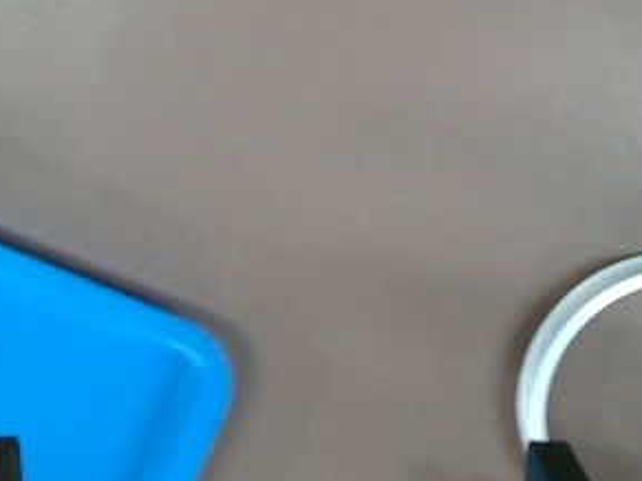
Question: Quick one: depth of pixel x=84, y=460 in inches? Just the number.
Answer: 18.7

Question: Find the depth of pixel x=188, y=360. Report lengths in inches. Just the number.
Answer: 17.3

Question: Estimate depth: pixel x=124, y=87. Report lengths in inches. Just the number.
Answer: 17.0

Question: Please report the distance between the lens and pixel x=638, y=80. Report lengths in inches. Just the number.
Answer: 17.6

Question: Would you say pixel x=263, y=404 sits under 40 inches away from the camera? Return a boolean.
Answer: True

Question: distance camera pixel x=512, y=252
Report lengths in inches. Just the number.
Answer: 18.3

